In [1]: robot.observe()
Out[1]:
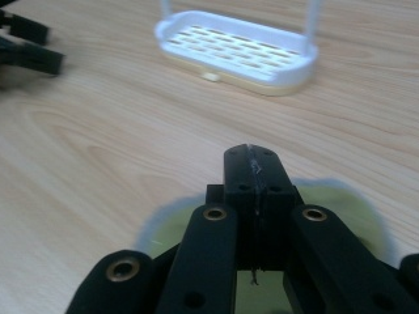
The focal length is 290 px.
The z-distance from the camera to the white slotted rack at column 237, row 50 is 29 centimeters.
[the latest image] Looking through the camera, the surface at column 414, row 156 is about 19 centimeters away.
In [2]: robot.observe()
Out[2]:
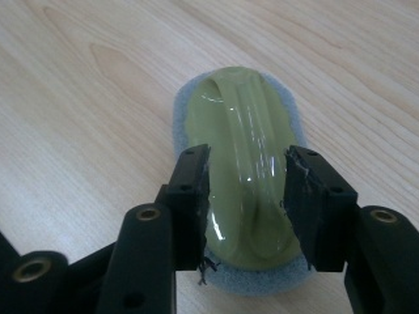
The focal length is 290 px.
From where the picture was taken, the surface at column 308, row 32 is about 23 centimeters away.
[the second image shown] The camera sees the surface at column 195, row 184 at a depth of 8 centimeters.
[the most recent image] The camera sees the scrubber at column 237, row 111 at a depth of 15 centimeters.
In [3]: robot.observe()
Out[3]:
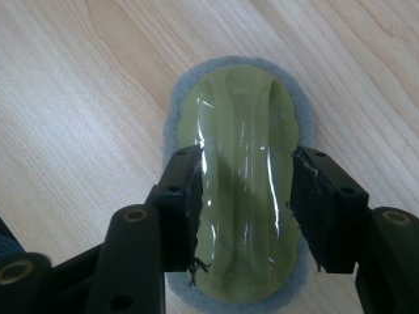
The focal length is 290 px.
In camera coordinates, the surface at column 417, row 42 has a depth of 17 centimeters.
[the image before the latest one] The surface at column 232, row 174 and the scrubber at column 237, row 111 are 3 centimeters apart.
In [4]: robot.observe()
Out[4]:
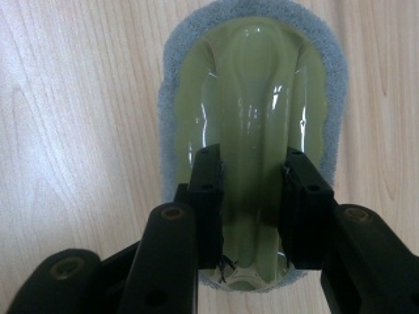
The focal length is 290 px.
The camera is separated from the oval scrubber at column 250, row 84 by 9 centimeters.
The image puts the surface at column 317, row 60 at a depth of 10 centimeters.
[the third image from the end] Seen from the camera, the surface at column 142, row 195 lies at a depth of 18 centimeters.
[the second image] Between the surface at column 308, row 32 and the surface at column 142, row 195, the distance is 18 centimeters.
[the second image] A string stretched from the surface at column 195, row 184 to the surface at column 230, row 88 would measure 9 centimeters.
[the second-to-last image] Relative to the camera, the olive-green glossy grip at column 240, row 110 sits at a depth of 13 centimeters.
